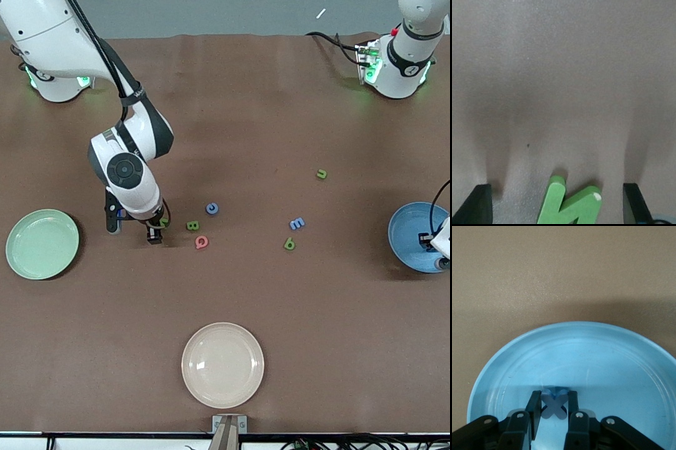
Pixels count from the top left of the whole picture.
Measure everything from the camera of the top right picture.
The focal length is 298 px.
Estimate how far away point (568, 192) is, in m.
0.16
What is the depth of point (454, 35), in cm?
15.1
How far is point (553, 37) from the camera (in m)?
0.15
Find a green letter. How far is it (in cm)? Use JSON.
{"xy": [570, 211], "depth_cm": 15.7}
